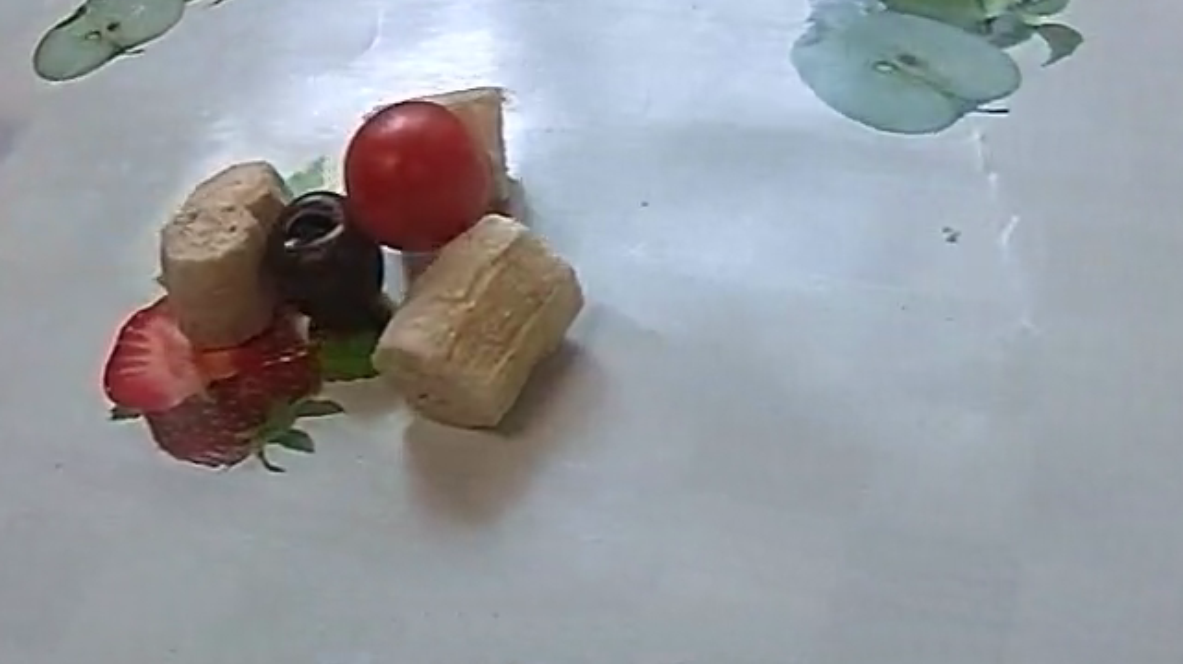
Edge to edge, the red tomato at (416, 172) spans 2.8 cm.
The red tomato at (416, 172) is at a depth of 21.8 cm.
